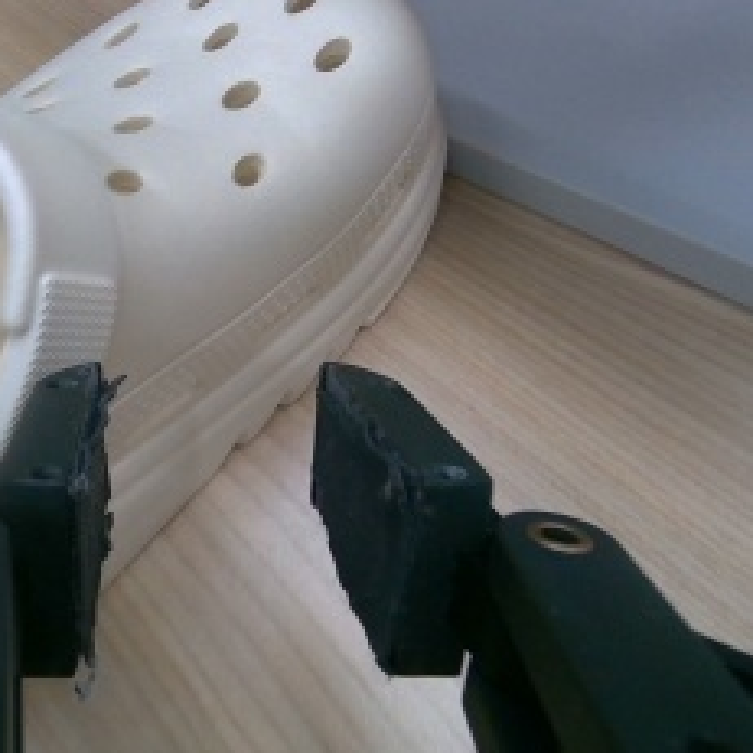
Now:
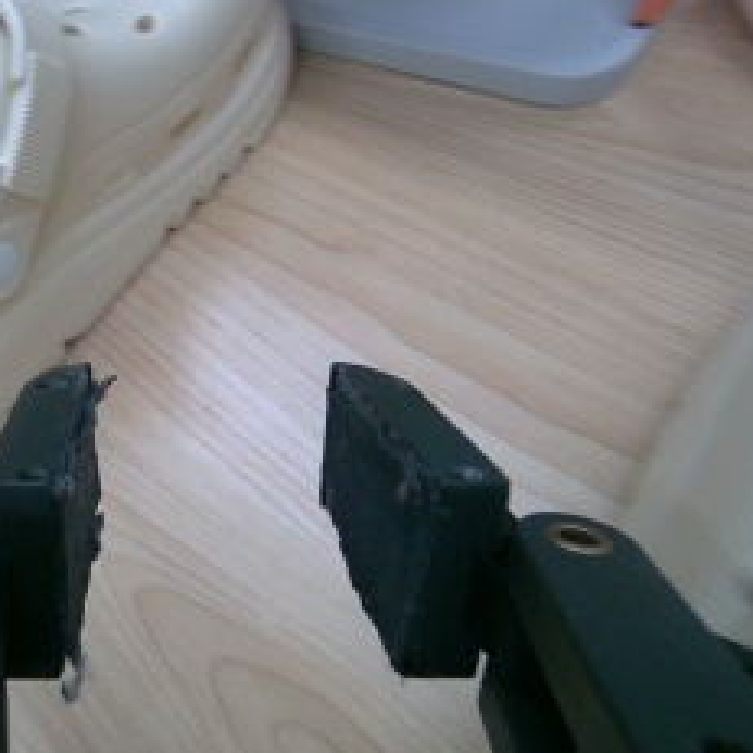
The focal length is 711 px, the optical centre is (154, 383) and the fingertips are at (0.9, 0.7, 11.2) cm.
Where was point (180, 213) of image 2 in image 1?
[255, 425]
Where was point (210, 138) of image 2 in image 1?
[315, 325]
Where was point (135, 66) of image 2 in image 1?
[226, 244]
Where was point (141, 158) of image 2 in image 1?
[213, 372]
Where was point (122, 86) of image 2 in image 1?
[202, 278]
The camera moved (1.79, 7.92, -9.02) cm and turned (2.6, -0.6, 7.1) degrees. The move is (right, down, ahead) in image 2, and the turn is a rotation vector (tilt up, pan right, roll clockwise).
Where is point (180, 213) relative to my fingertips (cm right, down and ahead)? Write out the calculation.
Match in image 1: (255, 425)
Lens distortion: small
With the camera's turn undone = (255, 425) rotated by (-2.6, 0.6, -7.1) degrees = (269, 444)
Shift in y = 444 - 213 = 231 px
Pixels from centre = 444 - 383 = 61 px
Depth = (focal length × move down - pixels from centre × move ahead) / shift = (711 × 7.92 - 61 × (-9.02)) / 231 = (5631.12 - (-550.22)) / 231 = 6181.34 / 231 = 26.8 cm
Right of the camera = (x - centre x) × depth / focal length = (180 - 154) × 26.8 / 711 = 1.0 cm
Down from the camera = (y - centre y) × depth / focal length = (213 - 383) × 26.8 / 711 = -6.4 cm
From the fingertips = (right, down, depth) - fingertips = (1.0, -6.4, 26.8) - (0.9, 0.7, 11.2) = (0.1, -7.1, 15.6) cm
Between the fingers? no
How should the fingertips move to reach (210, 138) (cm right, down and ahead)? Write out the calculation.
Match in image 1: (315, 325)
Lens distortion: small
With the camera's turn undone = (315, 325) rotated by (-2.6, 0.6, -7.1) degrees = (316, 337)
Shift in y = 337 - 138 = 199 px
Pixels from centre = 337 - 383 = -46 px
Depth = (focal length × move down - pixels from centre × move ahead) / shift = (711 × 7.92 - (-46) × (-9.02)) / 199 = (5631.12 - 414.92) / 199 = 5216.2 / 199 = 26.2 cm
Right of the camera = (x - centre x) × depth / focal length = (210 - 154) × 26.2 / 711 = 2.1 cm
Down from the camera = (y - centre y) × depth / focal length = (138 - 383) × 26.2 / 711 = -9.0 cm
From the fingertips = (right, down, depth) - fingertips = (2.1, -9.0, 26.2) - (0.9, 0.7, 11.2) = (1.2, -9.7, 15.0) cm
Between the fingers? no
